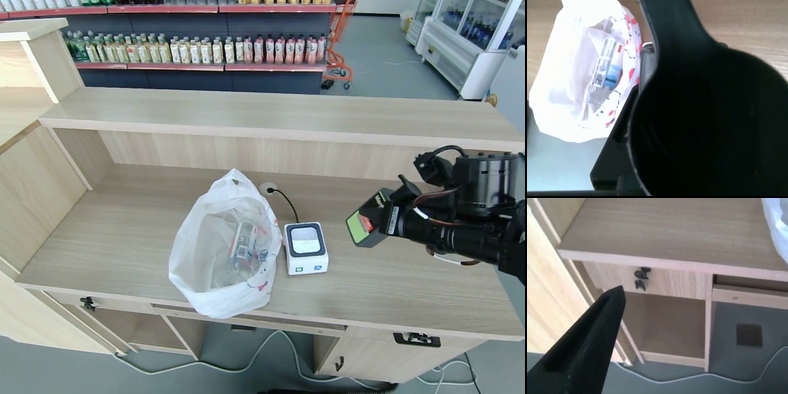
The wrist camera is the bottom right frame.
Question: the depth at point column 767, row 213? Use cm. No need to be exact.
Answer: 43 cm

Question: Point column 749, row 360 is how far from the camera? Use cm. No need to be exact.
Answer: 103 cm

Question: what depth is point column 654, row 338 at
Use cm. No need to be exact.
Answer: 100 cm

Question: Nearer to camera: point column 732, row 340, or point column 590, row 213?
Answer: point column 590, row 213

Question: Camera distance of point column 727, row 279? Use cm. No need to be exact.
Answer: 57 cm

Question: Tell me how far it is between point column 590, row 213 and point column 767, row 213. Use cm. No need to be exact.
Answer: 36 cm

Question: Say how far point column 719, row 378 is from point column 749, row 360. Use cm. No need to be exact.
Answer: 15 cm

